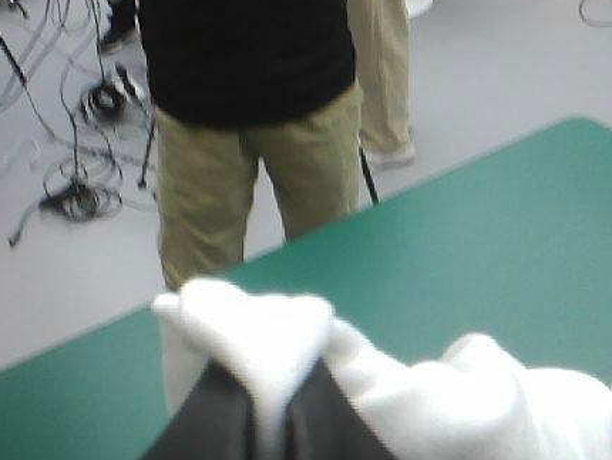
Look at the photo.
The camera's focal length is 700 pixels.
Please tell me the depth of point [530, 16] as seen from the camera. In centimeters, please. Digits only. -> 324.4
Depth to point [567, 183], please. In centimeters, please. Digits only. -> 93.3
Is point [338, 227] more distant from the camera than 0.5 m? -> yes
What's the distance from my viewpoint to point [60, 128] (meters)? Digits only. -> 2.751
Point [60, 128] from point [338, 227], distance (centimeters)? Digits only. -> 214.3
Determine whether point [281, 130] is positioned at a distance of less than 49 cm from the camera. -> no
